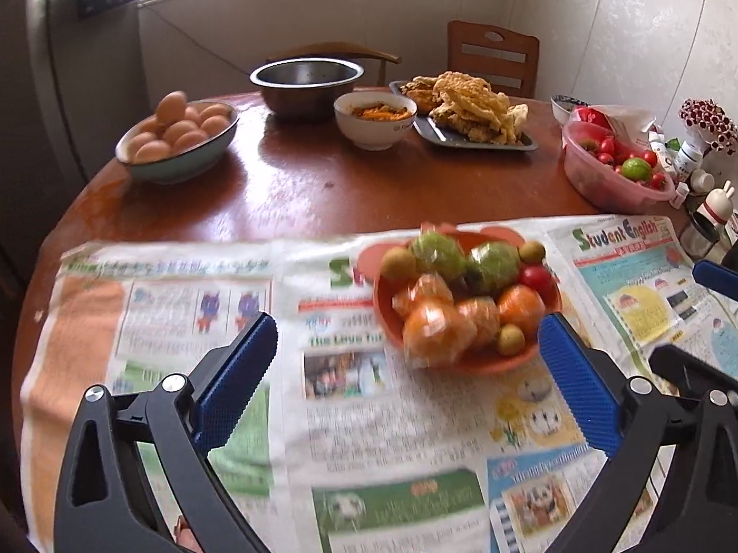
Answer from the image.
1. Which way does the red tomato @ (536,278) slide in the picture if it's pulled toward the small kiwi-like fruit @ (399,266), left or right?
left
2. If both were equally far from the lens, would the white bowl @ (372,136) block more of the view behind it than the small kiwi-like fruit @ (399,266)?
yes
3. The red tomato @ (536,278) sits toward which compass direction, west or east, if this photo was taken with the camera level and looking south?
west
